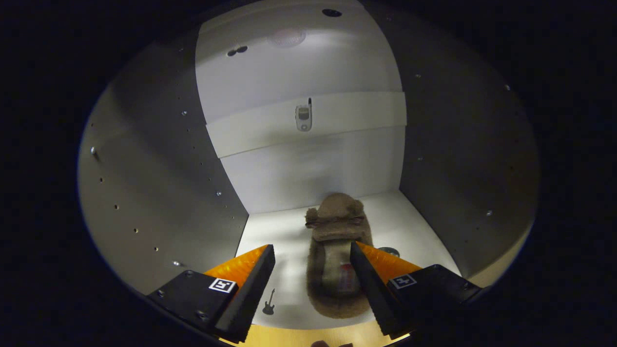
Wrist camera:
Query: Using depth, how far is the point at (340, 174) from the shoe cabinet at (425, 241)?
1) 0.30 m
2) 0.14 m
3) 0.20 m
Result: 3) 0.20 m
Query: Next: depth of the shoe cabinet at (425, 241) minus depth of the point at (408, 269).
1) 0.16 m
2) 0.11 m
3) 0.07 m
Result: 2) 0.11 m
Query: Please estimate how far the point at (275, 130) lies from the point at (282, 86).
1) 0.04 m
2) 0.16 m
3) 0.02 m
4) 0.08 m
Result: 4) 0.08 m
